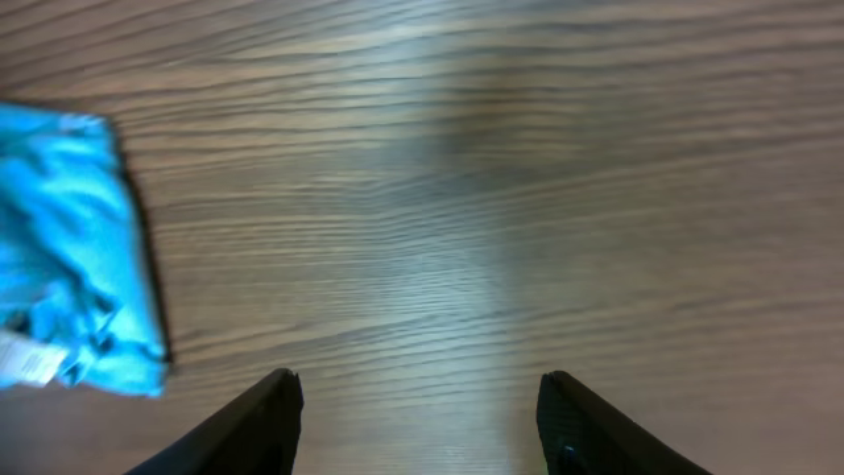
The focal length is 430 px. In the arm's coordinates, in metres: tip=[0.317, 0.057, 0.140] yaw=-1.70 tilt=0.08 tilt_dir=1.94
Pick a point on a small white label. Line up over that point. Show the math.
Small white label: pixel (30, 358)
Where the gripper would land: (438, 176)
Error right in the image ≈ -0.250 m
Error up in the image ≈ -0.113 m
Image right, in the arm's axes = (cos(yaw), sin(yaw)) = (cos(-1.70), sin(-1.70)) = (-0.129, -0.992)
Image up, in the arm's axes = (-sin(yaw), cos(yaw)) = (0.992, -0.129)
Move = error right × image right + error up × image up = -0.250 × (-0.129, -0.992) + (-0.113) × (0.992, -0.129) = (-0.080, 0.263) m
Target = tip + move = (0.317, 0.057) + (-0.080, 0.263) = (0.237, 0.320) m
Distance to move = √((-0.080)² + 0.263²) = 0.275 m
Lined up to begin with (within 0.02 m)? 0.275 ≥ 0.02, so no
